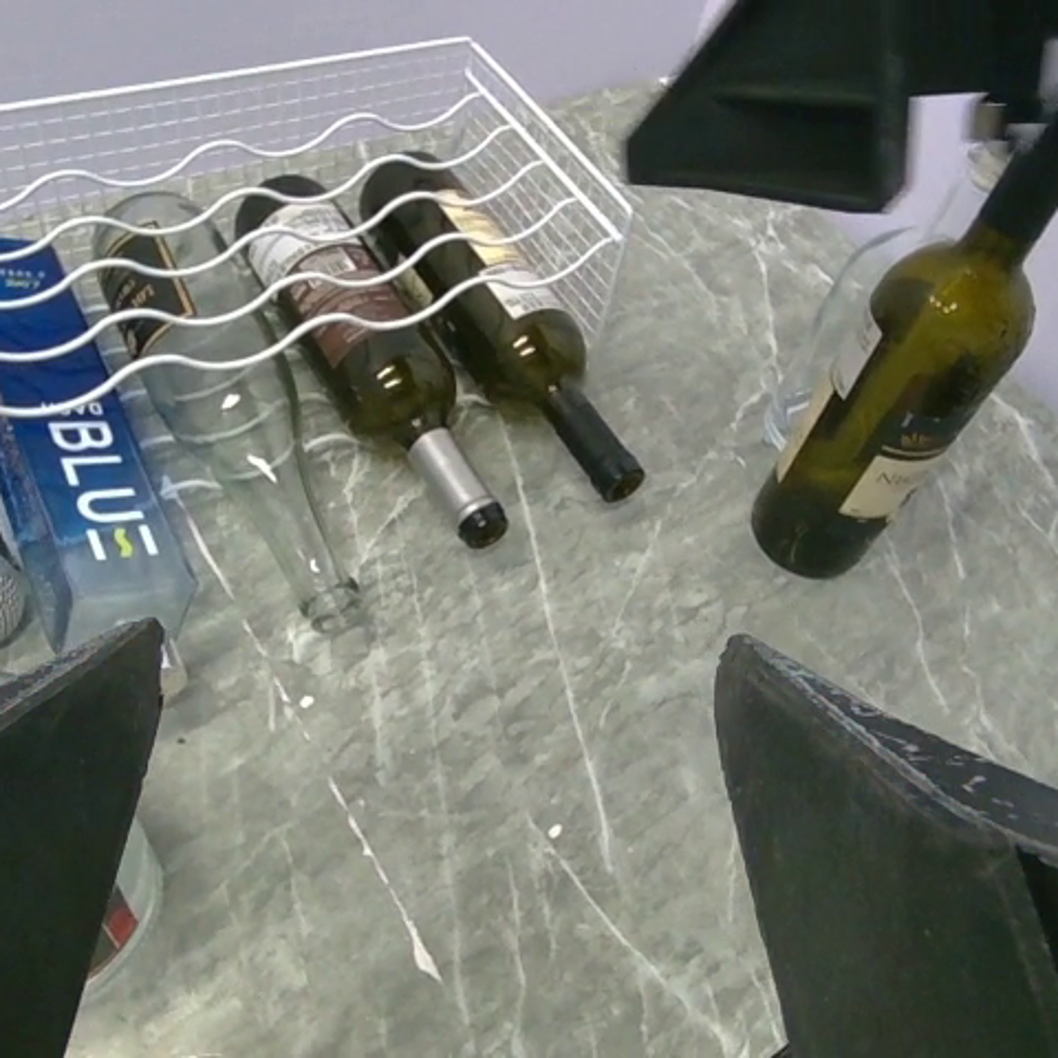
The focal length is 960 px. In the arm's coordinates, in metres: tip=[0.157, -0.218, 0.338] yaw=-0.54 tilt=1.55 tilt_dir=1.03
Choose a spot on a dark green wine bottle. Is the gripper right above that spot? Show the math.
Dark green wine bottle: at (384, 369)
Going straight down, the gripper lands at: (338, 1042)
Offset right in the picture ≈ -0.010 m, after correcting for the viewing angle (in raw pixels, the point is right of the landing spot)
Offset up in the picture ≈ 0.337 m
Picture right, in the arm's axes = (cos(yaw), sin(yaw)) = (cos(-0.54), sin(-0.54)) = (0.858, -0.514)
Picture up, in the arm's axes = (-sin(yaw), cos(yaw)) = (0.514, 0.858)
Move = offset right × picture right + offset up × picture up = -0.010 × (0.858, -0.514) + 0.337 × (0.514, 0.858) = (0.165, 0.294) m
New position = tip + move = (0.157, -0.218) + (0.165, 0.294) = (0.322, 0.076) m
Distance to move = √(0.165² + 0.294²) = 0.337 m
Lined up (within 0.02 m)? 0.337 ≥ 0.02, so no
